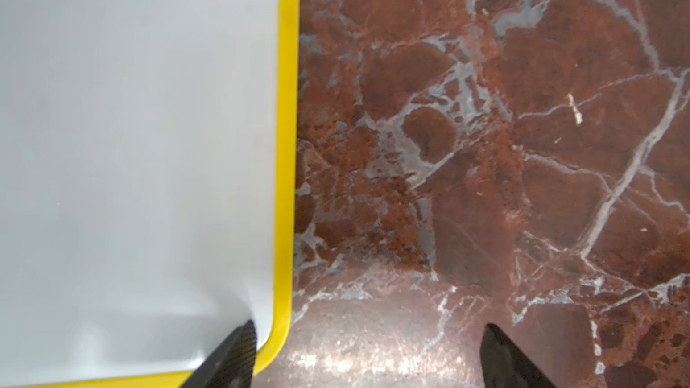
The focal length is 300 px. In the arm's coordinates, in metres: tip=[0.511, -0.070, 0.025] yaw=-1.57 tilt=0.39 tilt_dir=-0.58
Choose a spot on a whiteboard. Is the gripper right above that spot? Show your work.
Whiteboard: pixel (107, 14)
Spot straight below the gripper: (354, 316)
Error right in the image ≈ -0.065 m
Error up in the image ≈ 0.090 m
Image right, in the arm's axes = (cos(yaw), sin(yaw)) = (cos(-1.57), sin(-1.57)) = (0.001, -1.000)
Image up, in the arm's axes = (-sin(yaw), cos(yaw)) = (1.000, 0.001)
Move = error right × image right + error up × image up = -0.065 × (0.001, -1.000) + 0.090 × (1.000, 0.001) = (0.090, 0.065) m
Goal = tip + move = (0.511, -0.070) + (0.090, 0.065) = (0.601, -0.005) m
Distance to move = √(0.090² + 0.065²) = 0.111 m
Lined up (within 0.02 m)? 0.111 ≥ 0.02, so no
